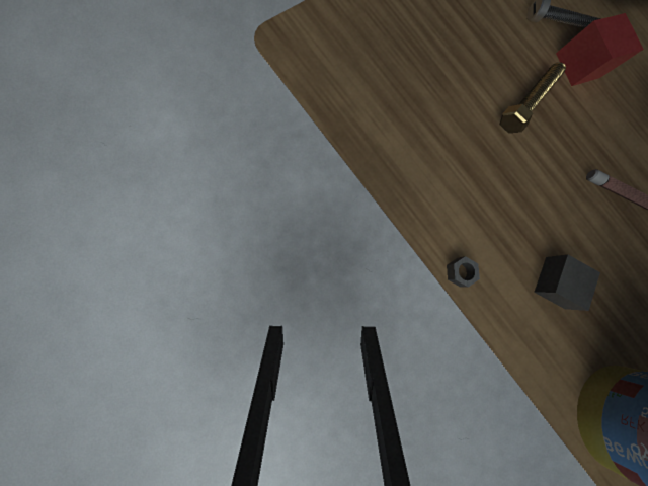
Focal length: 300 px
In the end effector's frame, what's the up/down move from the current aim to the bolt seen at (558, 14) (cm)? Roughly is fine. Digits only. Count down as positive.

-15

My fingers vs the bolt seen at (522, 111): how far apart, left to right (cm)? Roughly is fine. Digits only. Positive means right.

+13

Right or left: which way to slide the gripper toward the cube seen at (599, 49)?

right

